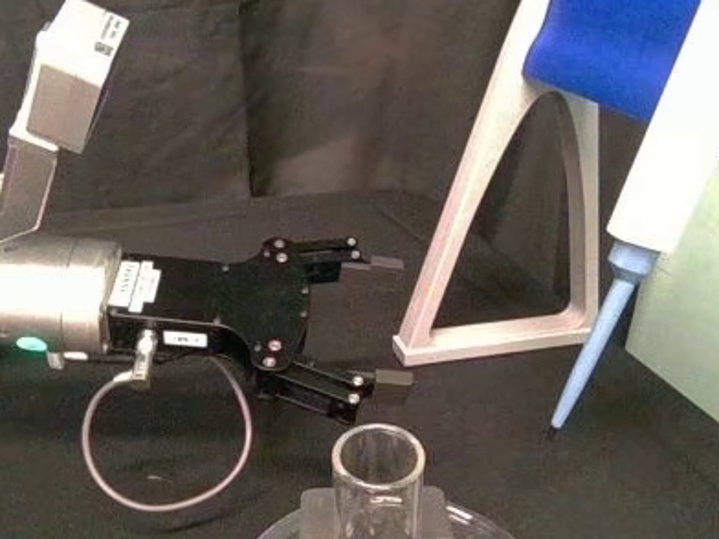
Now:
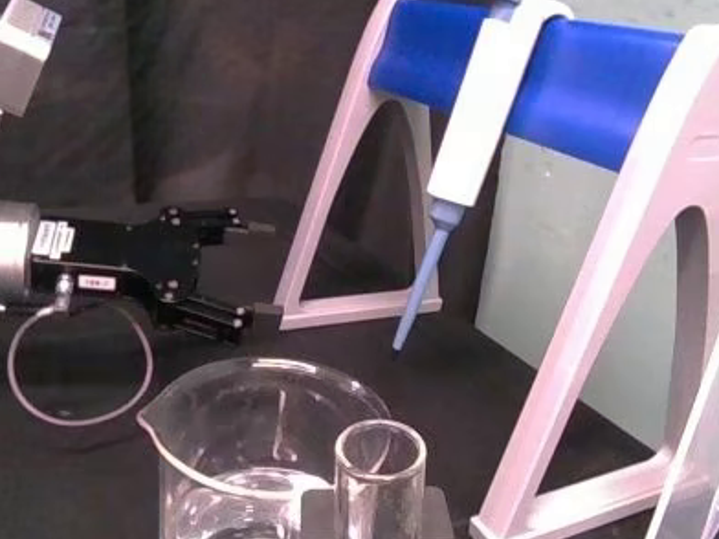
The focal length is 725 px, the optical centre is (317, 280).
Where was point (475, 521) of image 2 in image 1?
out of view
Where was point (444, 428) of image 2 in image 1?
[611, 515]
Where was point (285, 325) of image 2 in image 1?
[413, 363]
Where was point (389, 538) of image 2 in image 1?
moved
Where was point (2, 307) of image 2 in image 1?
[84, 355]
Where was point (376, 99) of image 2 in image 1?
[533, 92]
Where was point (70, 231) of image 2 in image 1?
[155, 275]
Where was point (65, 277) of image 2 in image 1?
[147, 334]
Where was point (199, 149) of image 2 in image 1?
[319, 135]
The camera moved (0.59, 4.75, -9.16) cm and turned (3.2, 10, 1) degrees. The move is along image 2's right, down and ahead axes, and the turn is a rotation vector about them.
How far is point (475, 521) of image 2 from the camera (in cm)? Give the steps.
Match in image 1: out of view, so can't triangulate
Depth by eye ~ 39.8 cm
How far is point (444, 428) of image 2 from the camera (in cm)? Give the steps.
Match in image 1: (611, 515)
Lens distortion: small
With the camera's turn undone = (611, 515) rotated by (-3.2, -10, -1) degrees = (480, 543)
Parallax in y = 543 - 428 = 115 px
Pixels from centre = 543 - 280 = 263 px
Depth = (focal length * move down - pixels from centre * move ahead) / parallax = (725 * 4.75 - 263 * (-9.16)) / 115 = (3443.75 - (-2409.08)) / 115 = 5852.83 / 115 = 50.9 cm
